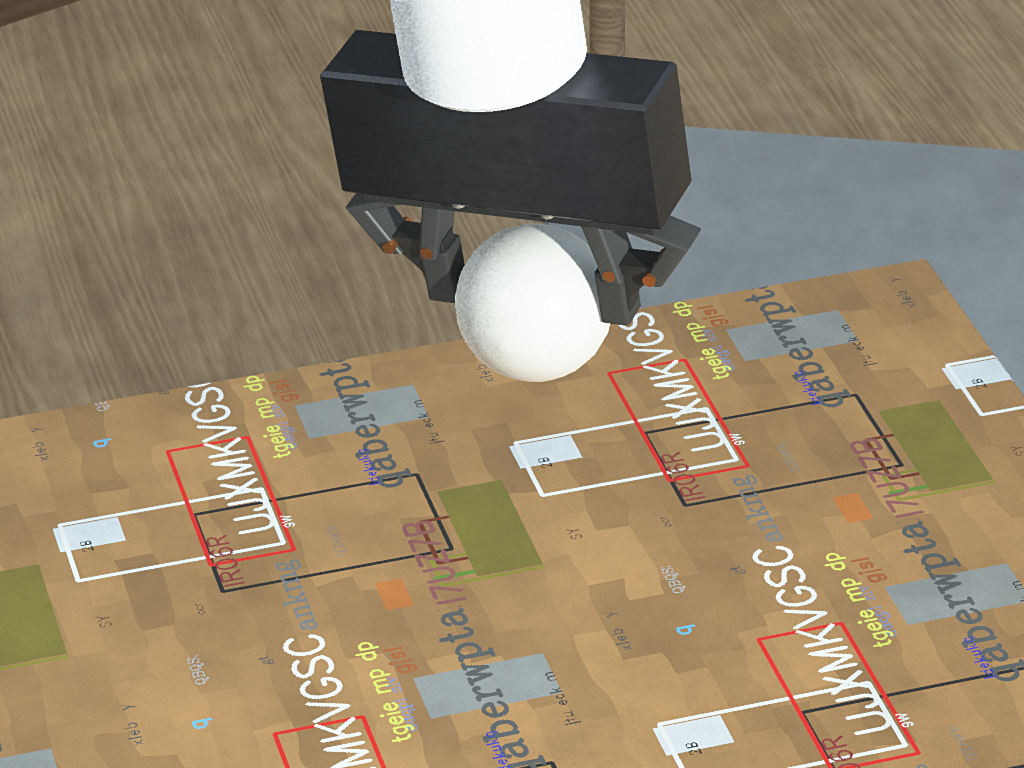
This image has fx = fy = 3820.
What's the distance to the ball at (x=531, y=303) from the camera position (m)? 1.34
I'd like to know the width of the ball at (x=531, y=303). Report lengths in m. 0.05
